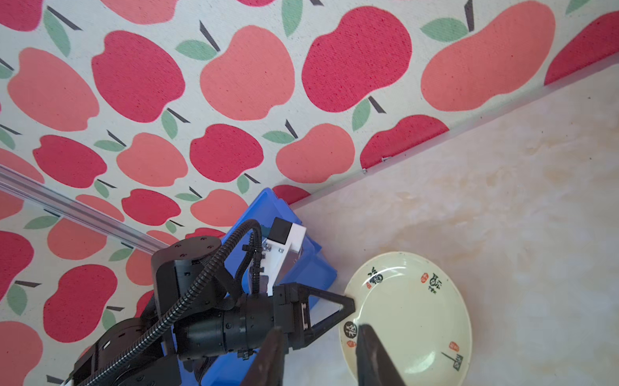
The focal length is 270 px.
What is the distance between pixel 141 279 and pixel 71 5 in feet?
2.37

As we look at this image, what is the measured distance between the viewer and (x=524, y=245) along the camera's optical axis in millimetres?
313

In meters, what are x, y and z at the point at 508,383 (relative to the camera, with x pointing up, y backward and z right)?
(-0.182, -0.264, 0.203)

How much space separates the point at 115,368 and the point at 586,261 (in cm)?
46.7

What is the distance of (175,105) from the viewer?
0.53m

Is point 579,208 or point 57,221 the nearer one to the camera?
point 579,208

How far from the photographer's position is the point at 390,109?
1.589 ft

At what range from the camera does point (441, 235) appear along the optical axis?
386mm

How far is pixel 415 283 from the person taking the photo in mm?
314

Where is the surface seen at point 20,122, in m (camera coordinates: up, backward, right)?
(0.141, -0.587, -0.614)

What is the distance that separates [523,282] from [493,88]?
30.3 cm

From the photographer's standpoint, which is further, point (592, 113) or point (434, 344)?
point (592, 113)

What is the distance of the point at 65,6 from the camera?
0.42 metres

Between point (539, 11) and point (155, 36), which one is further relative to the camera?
point (155, 36)

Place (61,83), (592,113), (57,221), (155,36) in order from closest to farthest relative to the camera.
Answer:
1. (592,113)
2. (155,36)
3. (61,83)
4. (57,221)

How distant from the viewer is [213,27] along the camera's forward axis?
16.52 inches

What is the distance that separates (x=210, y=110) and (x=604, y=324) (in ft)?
2.02

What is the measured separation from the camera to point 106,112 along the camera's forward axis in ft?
1.83

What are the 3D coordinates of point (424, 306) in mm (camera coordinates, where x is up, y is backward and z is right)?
(-123, -304, 134)

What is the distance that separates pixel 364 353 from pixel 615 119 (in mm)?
455

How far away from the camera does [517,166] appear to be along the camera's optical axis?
0.36 m

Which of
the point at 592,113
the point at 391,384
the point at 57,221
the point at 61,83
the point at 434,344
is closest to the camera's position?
the point at 391,384

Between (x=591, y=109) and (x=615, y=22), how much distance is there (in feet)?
0.41
